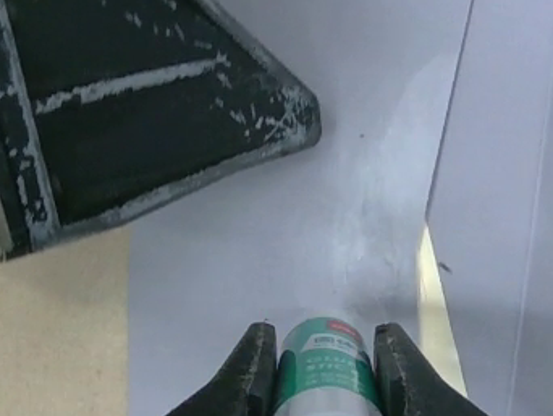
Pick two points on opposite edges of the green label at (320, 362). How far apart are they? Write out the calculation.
Actual span ≈ 1.6 cm
Edge pixels: (281, 362), (370, 363)
Span in the image = √((370 − 281)² + (363 − 362)²) = 89 px
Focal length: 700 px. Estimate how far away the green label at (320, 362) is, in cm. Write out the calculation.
Distance from the camera = focal length × actual span / span in the image = 700 × 1.6 / 89 = 12.6 cm
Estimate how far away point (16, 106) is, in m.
0.108
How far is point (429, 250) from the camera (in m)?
0.185
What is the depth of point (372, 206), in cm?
18.5
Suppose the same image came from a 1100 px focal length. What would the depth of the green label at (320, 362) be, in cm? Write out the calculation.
Distance from the camera = focal length × actual span / span in the image = 1100 × 1.6 / 89 = 19.8 cm
